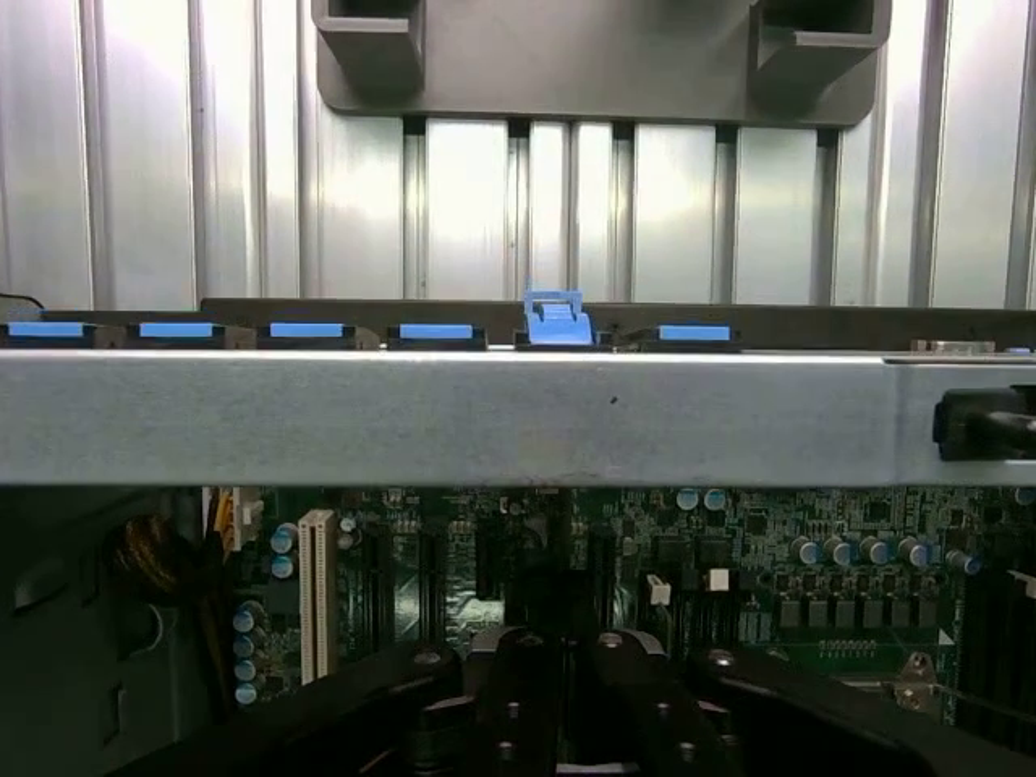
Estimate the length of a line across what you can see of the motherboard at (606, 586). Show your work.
Actual size ≈ 27.3 cm
Edge pixels: (237, 597), (969, 577)
Size in pixels = √((969 − 237)² + (597 − 577)²) = 732 px
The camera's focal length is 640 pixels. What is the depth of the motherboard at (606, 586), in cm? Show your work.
Distance = focal length × actual size / size in pixels = 640 × 27.3 / 732 = 23.9 cm
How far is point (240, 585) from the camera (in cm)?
23.2
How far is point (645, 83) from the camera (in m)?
0.235
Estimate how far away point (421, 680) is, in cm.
9.4
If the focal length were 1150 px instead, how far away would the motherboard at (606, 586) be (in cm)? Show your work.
Distance = focal length × actual size / size in pixels = 1150 × 27.3 / 732 = 42.9 cm
